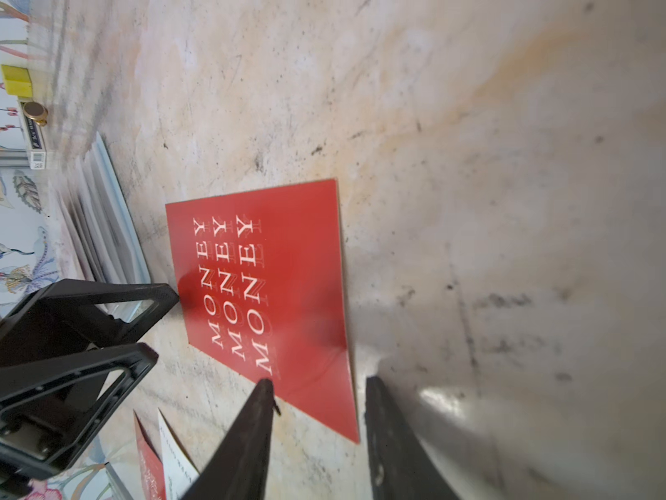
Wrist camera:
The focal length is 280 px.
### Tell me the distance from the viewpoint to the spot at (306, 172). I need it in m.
0.100 m

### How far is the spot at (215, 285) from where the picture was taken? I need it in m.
0.155 m

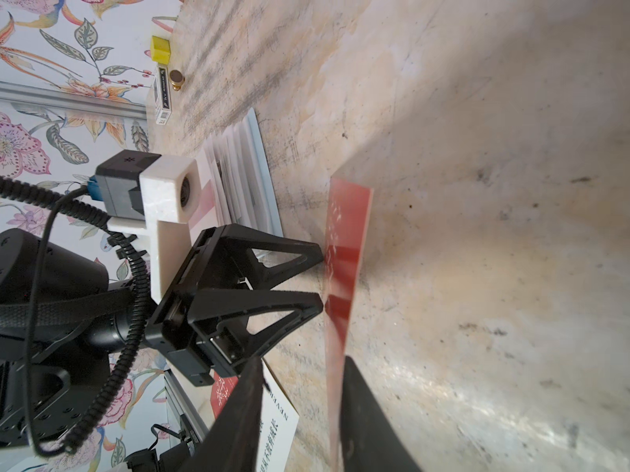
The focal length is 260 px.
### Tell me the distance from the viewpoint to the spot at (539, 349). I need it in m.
0.121 m

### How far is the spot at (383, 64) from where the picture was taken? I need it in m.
0.163 m

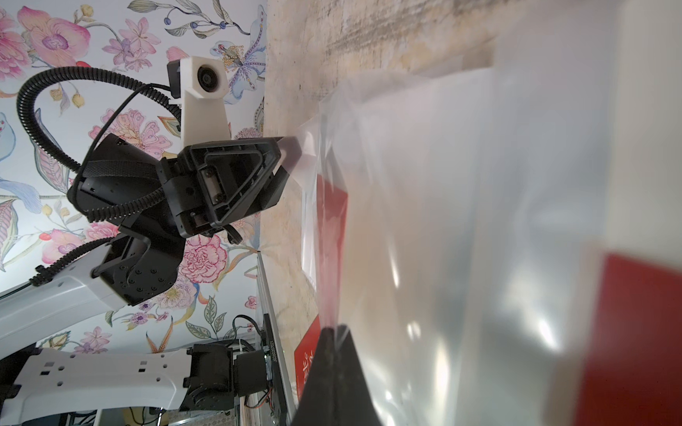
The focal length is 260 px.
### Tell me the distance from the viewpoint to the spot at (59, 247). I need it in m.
0.564 m

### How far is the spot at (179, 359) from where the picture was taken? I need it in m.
0.425 m

